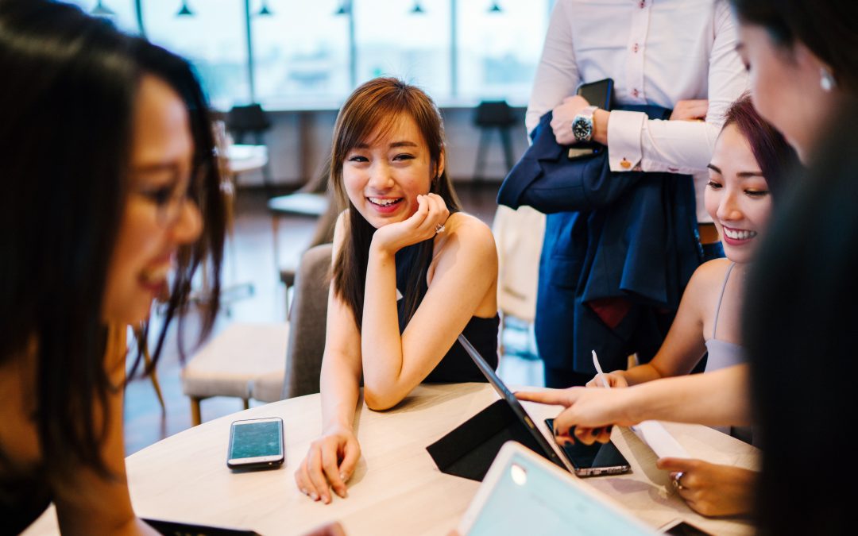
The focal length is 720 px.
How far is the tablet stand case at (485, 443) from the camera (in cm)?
134.5
